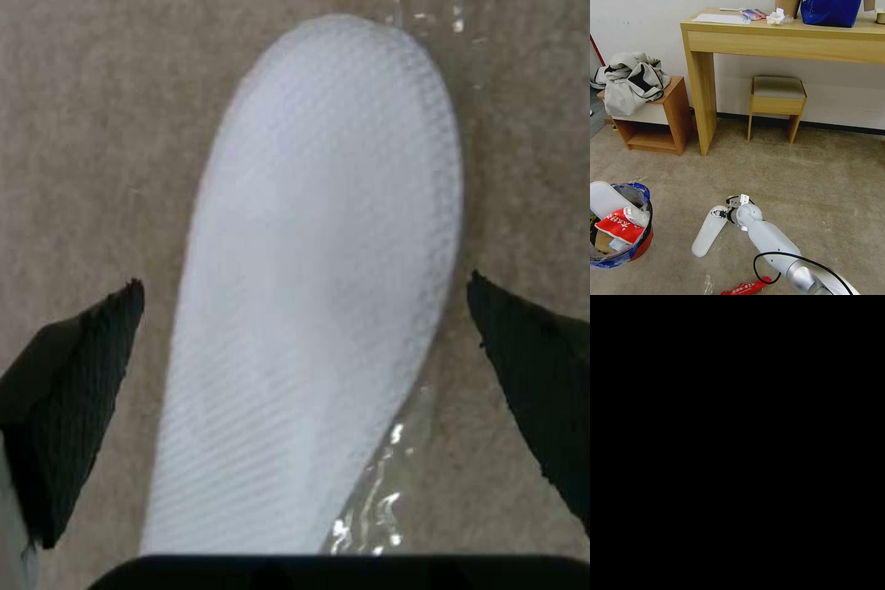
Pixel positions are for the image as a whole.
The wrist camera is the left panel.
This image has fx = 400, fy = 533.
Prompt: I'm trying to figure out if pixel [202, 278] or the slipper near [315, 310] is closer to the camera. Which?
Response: The slipper near [315, 310].

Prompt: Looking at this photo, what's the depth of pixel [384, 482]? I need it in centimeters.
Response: 16.0 cm.

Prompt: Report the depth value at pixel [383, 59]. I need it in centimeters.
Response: That's 13.7 cm.

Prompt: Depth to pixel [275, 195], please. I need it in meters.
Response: It's 0.156 m away.

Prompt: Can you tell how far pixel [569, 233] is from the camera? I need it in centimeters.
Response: Depth: 13.3 cm.

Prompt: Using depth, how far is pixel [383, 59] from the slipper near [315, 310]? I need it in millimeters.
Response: Just about 69 mm.

